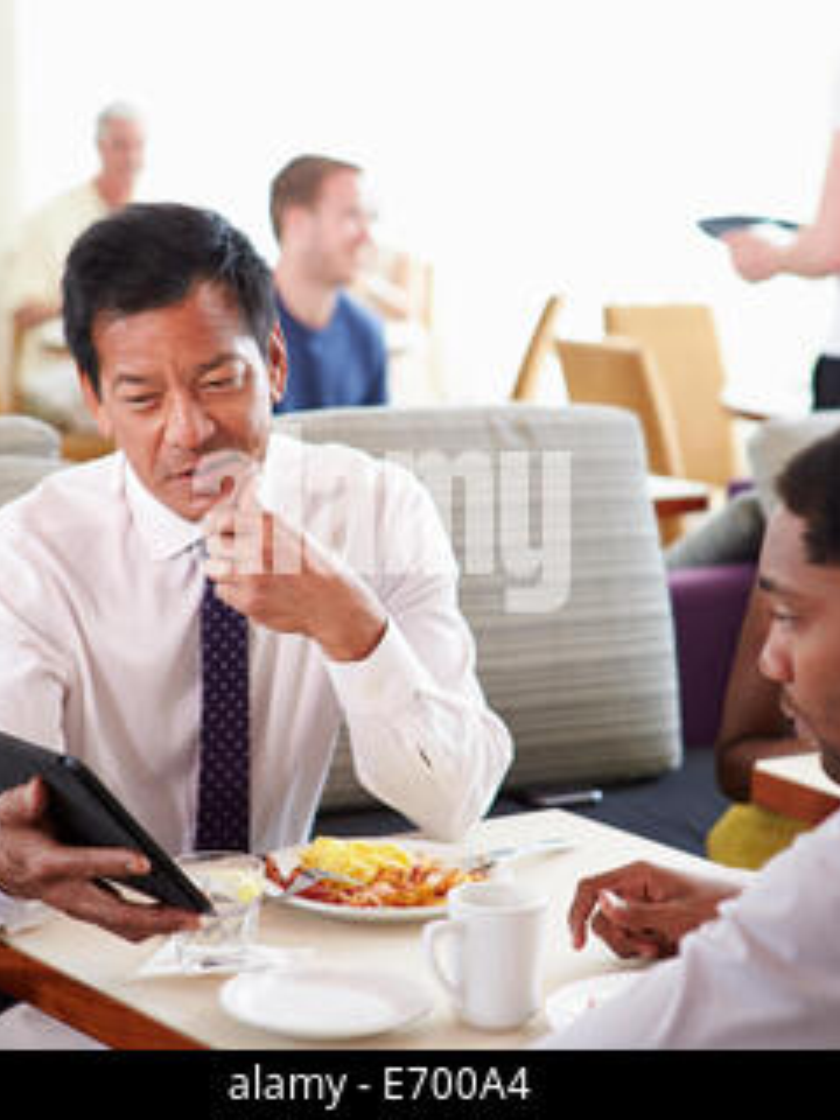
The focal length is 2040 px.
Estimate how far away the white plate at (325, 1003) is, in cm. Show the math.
Endpoints: (218, 1003), (433, 1003)
Actual span ≈ 16.0 cm
Span in the image = 433 - 218 = 215 px
Depth = focal length · actual span / span in the image = 2040 · 16.0 / 215 = 151.8 cm
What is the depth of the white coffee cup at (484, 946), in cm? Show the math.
Endpoints: (488, 879), (488, 1032)
Actual span ≈ 11.1 cm
Span in the image = 1032 - 879 = 153 px
Depth = focal length · actual span / span in the image = 2040 · 11.1 / 153 = 148.0 cm
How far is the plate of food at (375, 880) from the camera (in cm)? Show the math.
Endpoints: (262, 873), (489, 873)
Actual span ≈ 19.4 cm
Span in the image = 489 - 262 = 227 px
Depth = focal length · actual span / span in the image = 2040 · 19.4 / 227 = 174.3 cm
